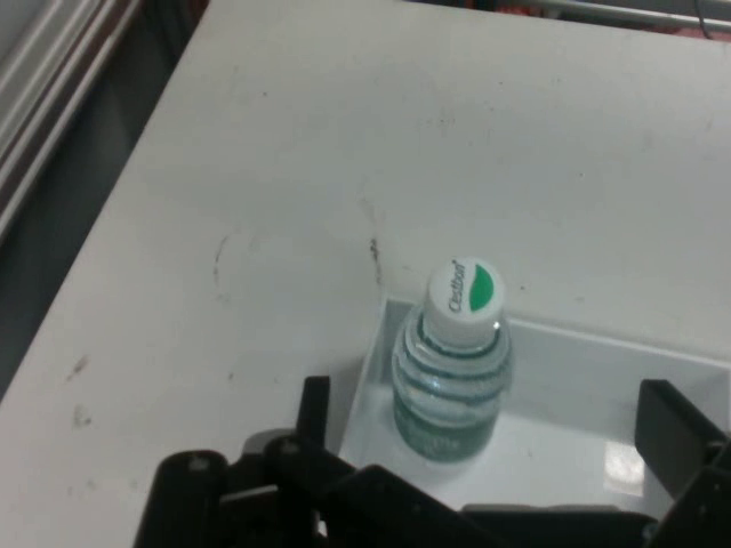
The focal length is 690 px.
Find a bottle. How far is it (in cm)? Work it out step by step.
Location: (452, 356)
Edges: (392, 360), (511, 360)
Apparent size = 511 − 392 = 119 px
Real size ≈ 5.6 cm
Distance from the camera = focal length × real size ÷ apparent size = 690 × 5.6 ÷ 119 = 32.5 cm
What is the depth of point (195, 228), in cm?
53.5
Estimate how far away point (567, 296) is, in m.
0.49
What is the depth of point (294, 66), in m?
0.62
